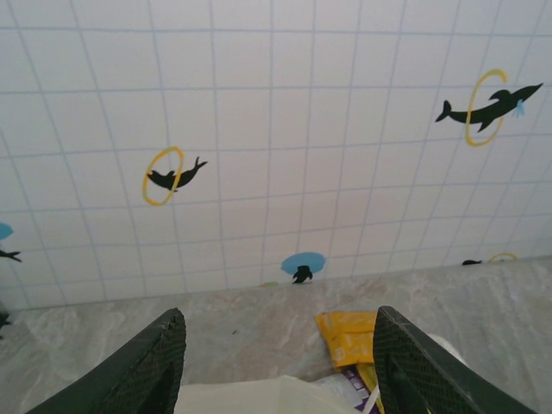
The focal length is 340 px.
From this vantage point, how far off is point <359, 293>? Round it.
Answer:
65 cm.
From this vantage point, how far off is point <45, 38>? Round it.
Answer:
40 cm.
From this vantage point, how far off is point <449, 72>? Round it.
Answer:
51 cm.
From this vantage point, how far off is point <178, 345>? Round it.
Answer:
9 cm.
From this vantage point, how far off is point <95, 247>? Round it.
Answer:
57 cm.
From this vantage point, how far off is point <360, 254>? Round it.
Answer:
69 cm.
